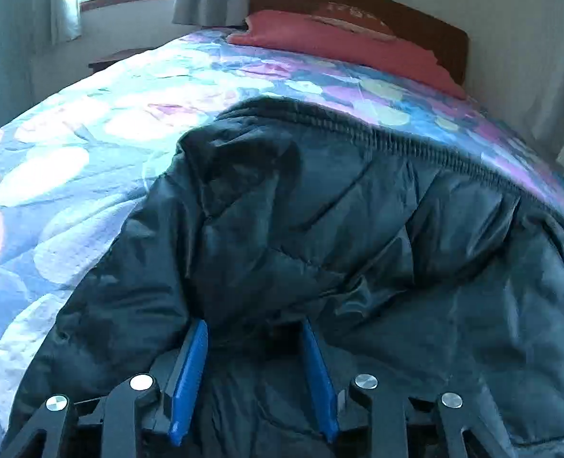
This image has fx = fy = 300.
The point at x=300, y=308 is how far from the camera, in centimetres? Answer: 11.4 centimetres
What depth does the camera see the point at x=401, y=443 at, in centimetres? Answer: 4.8 centimetres
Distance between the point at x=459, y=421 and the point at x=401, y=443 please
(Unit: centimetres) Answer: 1.7 centimetres
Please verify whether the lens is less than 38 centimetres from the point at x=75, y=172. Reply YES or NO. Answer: YES
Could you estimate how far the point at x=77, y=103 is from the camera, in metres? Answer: 0.329 metres
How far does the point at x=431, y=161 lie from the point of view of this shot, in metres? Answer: 0.138 metres
